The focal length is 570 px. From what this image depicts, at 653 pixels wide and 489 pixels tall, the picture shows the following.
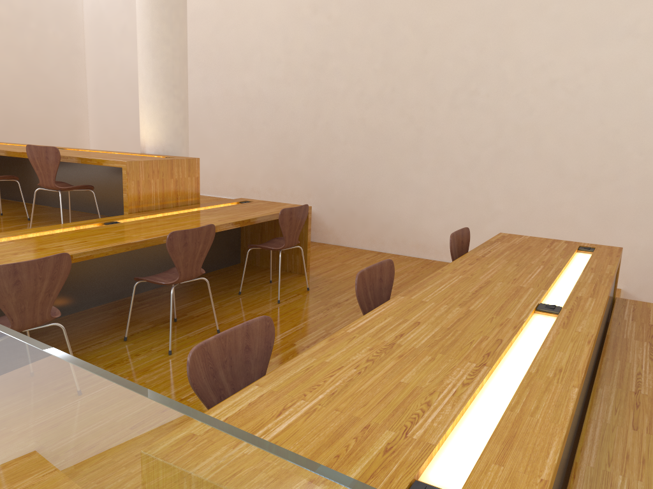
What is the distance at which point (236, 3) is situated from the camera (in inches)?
250

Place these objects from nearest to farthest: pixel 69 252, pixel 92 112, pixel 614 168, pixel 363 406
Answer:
1. pixel 363 406
2. pixel 69 252
3. pixel 614 168
4. pixel 92 112

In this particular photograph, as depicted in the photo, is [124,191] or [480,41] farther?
[480,41]

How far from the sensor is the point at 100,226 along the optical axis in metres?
3.58

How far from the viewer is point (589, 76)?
4733 millimetres

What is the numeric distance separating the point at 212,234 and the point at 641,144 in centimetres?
358

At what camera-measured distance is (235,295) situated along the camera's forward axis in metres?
4.27

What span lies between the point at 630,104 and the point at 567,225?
111cm

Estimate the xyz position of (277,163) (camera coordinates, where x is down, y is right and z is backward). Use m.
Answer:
(-0.92, -0.56, -6.44)

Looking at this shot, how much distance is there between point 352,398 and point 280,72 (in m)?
5.33

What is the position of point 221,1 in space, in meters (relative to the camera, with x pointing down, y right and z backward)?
(-2.78, -1.20, -6.46)

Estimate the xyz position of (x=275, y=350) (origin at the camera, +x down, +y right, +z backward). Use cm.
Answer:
(61, -30, -327)

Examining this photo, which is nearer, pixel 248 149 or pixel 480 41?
pixel 480 41

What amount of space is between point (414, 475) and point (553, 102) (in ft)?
14.8

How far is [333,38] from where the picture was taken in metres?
5.84

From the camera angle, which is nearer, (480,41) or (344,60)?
(480,41)

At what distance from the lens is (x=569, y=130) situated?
16.0 feet

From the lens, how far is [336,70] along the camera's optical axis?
5882mm

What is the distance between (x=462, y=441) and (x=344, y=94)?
500cm

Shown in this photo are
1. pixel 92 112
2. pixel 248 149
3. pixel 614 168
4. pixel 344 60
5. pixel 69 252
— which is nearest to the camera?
pixel 69 252

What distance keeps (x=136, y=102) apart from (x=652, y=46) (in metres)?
5.84

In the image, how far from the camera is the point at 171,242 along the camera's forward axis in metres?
3.06

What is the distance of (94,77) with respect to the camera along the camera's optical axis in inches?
303
